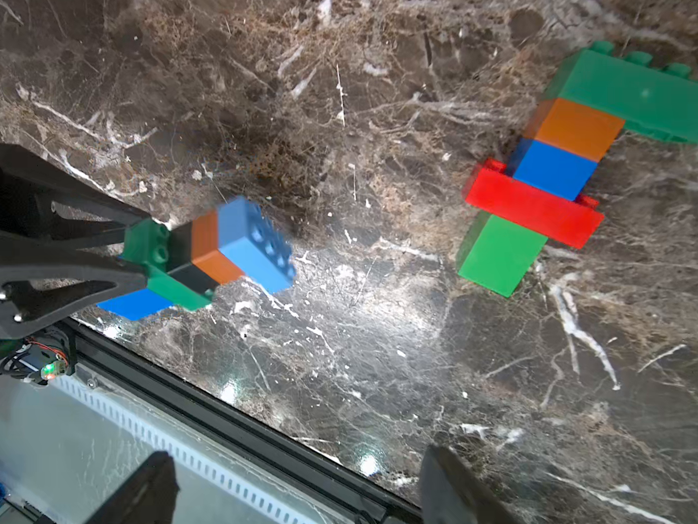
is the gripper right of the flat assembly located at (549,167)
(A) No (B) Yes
A
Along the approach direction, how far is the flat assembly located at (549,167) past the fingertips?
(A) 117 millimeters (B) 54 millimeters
A
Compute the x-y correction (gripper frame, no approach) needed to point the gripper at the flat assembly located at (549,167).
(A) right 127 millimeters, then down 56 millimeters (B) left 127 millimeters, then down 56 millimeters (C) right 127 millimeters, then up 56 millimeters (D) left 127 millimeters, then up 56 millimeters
C
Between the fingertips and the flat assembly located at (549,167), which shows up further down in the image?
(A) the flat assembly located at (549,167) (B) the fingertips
B
